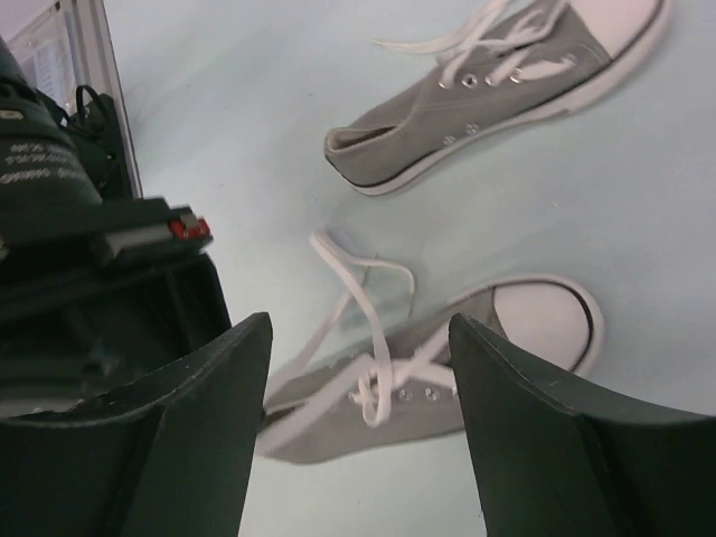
Q1. does the white toe cap seen at column 543, row 318 fall within 10 in of gripper tips
A1. yes

Q2. How far away along the pointing direction is the shoe seen at column 543, row 64 from the gripper fingertips, in inches?
A2. 8

Q3. Estimate the left/right move needed to align the gripper with the shoe seen at column 543, row 64. (Unit: inches) Positive means left.
A3. -5

